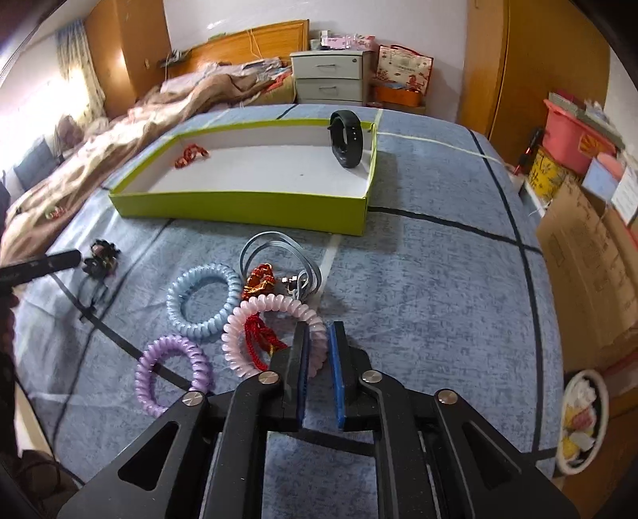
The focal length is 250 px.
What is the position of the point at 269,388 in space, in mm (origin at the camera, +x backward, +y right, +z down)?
(-69, -15, 37)

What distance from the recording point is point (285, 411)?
64mm

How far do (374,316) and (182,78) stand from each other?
7.526ft

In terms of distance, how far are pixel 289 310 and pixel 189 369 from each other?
2.72 inches

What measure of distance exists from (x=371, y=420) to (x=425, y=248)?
0.420ft

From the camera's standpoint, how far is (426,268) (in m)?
0.150

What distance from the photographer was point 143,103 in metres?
1.279

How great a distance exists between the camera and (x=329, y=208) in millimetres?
155

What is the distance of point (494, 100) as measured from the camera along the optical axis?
1.948 feet

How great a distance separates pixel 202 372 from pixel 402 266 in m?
0.135

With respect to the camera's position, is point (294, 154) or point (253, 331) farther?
point (294, 154)

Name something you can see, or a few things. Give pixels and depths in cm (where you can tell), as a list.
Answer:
- purple coil [172, 371]: 11.6 cm
- red cord [259, 331]
- pink coil band [275, 305]
- blue coil [201, 295]: 14.9 cm
- pink bin [574, 123]
- grey strap [281, 242]: 16.5 cm

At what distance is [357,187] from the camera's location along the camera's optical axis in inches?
8.10

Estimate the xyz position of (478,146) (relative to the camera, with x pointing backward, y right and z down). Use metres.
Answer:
(-0.266, 0.232, -0.176)

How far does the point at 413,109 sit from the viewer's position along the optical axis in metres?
1.224

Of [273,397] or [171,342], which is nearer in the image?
[273,397]

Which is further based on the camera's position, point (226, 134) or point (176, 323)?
point (226, 134)

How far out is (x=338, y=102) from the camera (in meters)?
1.146
